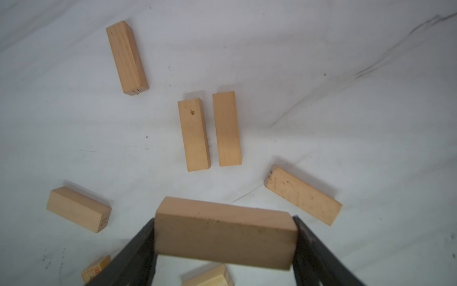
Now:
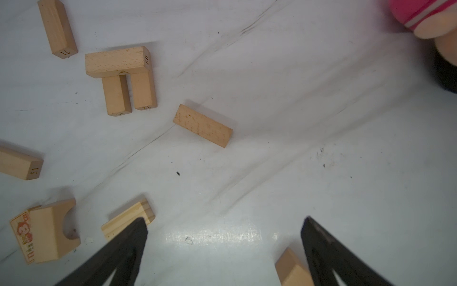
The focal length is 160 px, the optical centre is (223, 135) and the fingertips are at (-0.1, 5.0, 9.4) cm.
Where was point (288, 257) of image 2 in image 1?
out of view
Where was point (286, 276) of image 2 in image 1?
out of view
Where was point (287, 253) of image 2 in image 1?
out of view
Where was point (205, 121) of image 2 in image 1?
[307, 191]
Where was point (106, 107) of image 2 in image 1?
[186, 161]
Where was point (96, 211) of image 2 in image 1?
[168, 270]
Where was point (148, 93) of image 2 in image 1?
[236, 150]
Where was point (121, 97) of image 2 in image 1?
[204, 152]
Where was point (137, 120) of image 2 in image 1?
[216, 175]
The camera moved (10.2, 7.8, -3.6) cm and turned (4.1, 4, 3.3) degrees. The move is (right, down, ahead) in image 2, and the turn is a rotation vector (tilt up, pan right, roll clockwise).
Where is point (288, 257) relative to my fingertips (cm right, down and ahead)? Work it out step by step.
Same point in image 1: out of view, so can't triangulate
Estimated depth: about 19.3 cm
Right of the camera: about 7.9 cm
Down from the camera: about 13.9 cm
Offset = (right, down, depth) - fingertips = (7.9, 13.9, 19.3) - (-0.1, 5.0, 9.4) = (8.0, 8.9, 9.9) cm
Between the fingers? no
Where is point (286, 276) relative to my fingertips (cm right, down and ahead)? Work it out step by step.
Same point in image 1: out of view, so can't triangulate
Estimated depth: about 17.7 cm
Right of the camera: about 7.1 cm
Down from the camera: about 14.7 cm
Offset = (right, down, depth) - fingertips = (7.1, 14.7, 17.7) - (-0.1, 5.0, 9.4) = (7.2, 9.7, 8.3) cm
Between the fingers? no
